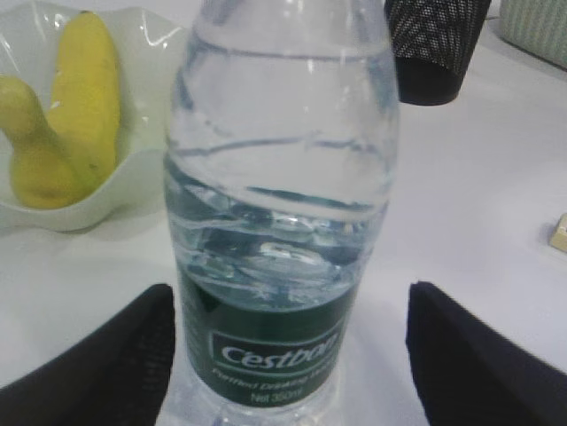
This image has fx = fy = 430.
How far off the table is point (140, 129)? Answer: It's 0.0 cm up.
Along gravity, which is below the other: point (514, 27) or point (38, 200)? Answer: It's point (514, 27).
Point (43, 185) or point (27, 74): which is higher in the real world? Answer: It's point (43, 185).
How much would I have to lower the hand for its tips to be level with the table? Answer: The tips are 6.7 cm up.
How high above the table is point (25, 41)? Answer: Its height is 4.2 cm.
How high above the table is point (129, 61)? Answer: Its height is 3.2 cm.
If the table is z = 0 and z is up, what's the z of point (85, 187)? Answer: Its height is 3.9 cm.
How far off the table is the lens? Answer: The camera is at 17.1 cm.
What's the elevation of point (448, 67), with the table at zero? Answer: It's 3.1 cm up.
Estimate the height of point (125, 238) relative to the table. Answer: It's 0.0 cm up.
